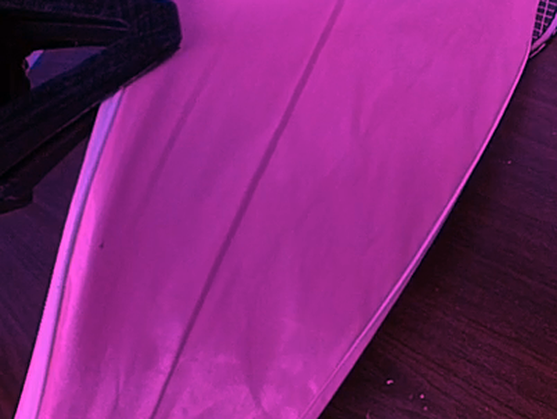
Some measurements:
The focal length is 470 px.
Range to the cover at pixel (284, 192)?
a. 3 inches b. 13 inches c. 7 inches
c
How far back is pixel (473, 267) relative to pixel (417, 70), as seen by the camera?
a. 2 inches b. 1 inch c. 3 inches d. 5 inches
c
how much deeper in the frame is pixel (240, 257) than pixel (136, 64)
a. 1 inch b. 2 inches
b
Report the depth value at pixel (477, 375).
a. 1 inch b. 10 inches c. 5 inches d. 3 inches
b
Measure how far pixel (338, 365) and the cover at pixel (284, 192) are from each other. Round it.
4 inches
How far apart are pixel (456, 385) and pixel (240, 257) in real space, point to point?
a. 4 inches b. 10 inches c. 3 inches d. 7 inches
d
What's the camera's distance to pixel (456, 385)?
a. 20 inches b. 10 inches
b
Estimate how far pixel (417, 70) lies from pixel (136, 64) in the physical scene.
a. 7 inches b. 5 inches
b
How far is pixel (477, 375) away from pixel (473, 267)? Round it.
3 inches
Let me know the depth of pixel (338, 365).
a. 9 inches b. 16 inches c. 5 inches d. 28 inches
a
